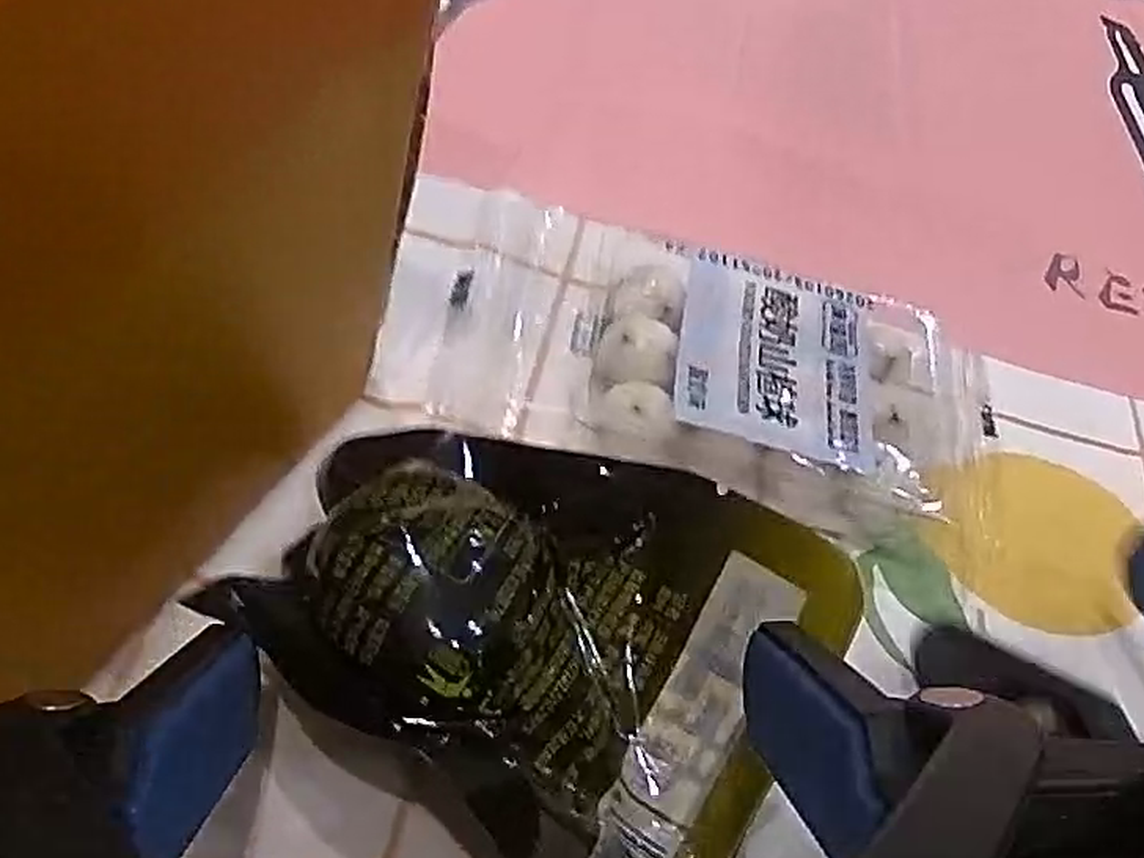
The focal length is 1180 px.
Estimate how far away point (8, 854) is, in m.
0.072
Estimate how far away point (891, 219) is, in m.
0.294
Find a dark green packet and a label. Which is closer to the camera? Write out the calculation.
Dark green packet: pixel (542, 619), depth ~ 14.4 cm
Label: pixel (770, 349), depth ~ 22.2 cm
Comparison: 14.4 < 22.2
Answer: dark green packet
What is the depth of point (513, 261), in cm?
25.1
